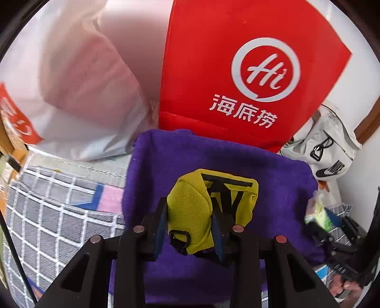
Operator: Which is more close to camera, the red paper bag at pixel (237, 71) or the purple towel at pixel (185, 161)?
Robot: The red paper bag
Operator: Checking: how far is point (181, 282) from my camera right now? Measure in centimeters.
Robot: 13.0 cm
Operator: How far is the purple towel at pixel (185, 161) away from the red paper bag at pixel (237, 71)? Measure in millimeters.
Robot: 136 mm
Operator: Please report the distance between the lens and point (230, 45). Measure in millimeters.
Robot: 102 mm
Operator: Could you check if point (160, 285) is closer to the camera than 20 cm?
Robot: Yes
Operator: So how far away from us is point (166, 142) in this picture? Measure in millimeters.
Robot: 192 mm
